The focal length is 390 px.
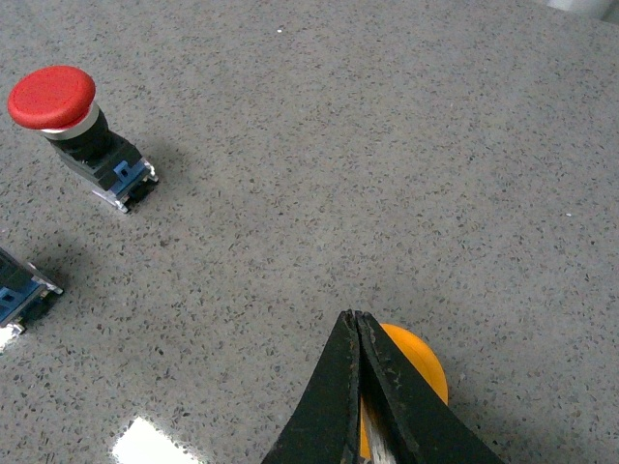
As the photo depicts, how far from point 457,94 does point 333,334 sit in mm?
249

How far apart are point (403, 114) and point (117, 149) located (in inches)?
7.24

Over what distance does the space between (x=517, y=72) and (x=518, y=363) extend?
0.215 meters

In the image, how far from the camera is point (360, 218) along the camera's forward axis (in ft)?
0.754

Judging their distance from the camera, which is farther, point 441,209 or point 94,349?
point 441,209

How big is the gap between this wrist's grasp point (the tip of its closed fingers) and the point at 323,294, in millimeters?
108

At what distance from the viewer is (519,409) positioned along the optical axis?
18.0 centimetres

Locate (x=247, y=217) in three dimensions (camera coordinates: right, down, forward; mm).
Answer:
(-38, -11, 232)

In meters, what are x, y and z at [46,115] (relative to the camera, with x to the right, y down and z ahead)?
(-0.115, -0.053, 0.167)

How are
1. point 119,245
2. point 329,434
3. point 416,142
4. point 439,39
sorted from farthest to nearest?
point 439,39
point 416,142
point 119,245
point 329,434

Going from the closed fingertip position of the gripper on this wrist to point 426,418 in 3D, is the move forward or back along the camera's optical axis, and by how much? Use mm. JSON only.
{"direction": "back", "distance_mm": 37}

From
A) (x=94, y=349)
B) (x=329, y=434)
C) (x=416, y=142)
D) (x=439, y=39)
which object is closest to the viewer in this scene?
(x=329, y=434)

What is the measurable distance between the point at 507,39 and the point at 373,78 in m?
0.116

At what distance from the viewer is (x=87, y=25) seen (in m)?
0.326

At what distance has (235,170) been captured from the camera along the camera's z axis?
24.9 cm

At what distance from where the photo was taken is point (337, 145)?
0.257 metres

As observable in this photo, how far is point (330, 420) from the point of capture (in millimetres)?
63

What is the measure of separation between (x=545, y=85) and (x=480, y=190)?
11.2 cm

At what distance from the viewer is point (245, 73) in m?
0.292

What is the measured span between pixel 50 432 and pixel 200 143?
18.1 cm

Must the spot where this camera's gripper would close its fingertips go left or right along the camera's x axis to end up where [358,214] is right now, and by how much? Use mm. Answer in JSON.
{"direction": "right", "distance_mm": 21}

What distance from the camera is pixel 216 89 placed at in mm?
285

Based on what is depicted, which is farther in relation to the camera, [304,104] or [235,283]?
[304,104]

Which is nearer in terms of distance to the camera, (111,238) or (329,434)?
(329,434)

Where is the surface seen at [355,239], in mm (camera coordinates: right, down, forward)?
(26, 2, 223)

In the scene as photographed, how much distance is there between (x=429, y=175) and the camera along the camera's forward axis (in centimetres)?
24.3

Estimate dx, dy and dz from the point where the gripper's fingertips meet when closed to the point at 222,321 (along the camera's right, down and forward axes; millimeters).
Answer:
(-54, 22, 102)
